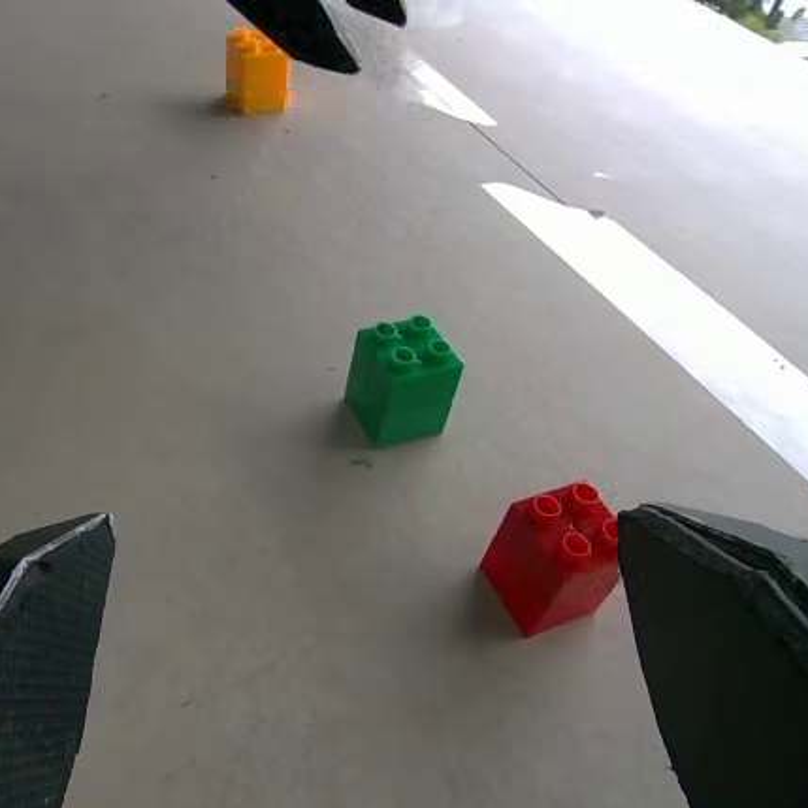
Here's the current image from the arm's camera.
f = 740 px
Query: An arrow drawn on the photo from the yellow cube located at (255, 64) to the red cube located at (549, 564) points which way horizontally, right or left?
Result: right
Query: Suppose the yellow cube located at (255, 64) got nudged directly away from the red cube located at (549, 564). Would it move to the left or right in the image?
Result: left
Query: If a point cloud filter discards everything nearer than a cutoff distance, which of the yellow cube located at (255, 64) or the red cube located at (549, 564) could survive while the other is cut?
Result: the yellow cube
Query: Suppose the photo is turned upside down. Does the green cube located at (405, 368) end up nearer the bottom than the red cube located at (549, 564)?
Result: yes
Query: Moving at the same steady speed straight from the camera, which could the gripper reach first, the yellow cube located at (255, 64) or the red cube located at (549, 564)?
Result: the red cube
